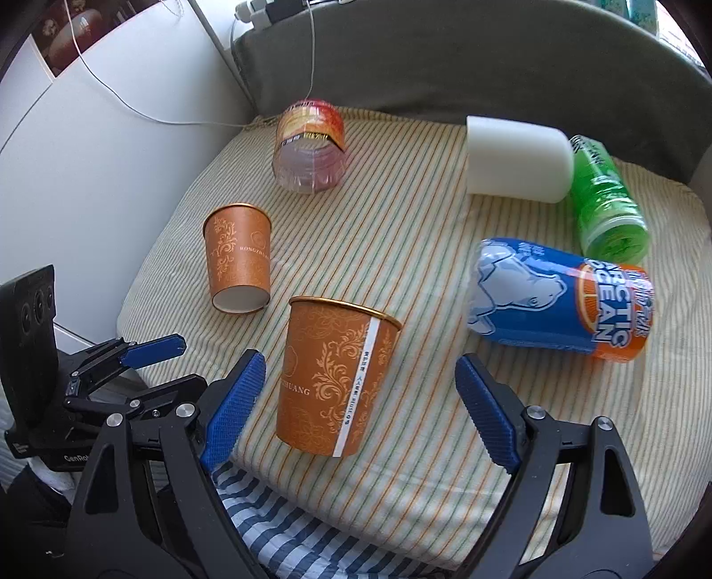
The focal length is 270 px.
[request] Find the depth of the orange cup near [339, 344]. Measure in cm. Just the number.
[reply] 13.6
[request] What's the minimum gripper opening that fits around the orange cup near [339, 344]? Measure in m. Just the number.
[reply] 0.055
